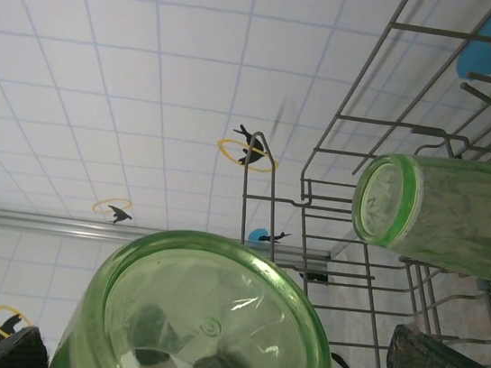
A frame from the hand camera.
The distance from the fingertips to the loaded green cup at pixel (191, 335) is 0.019 m.
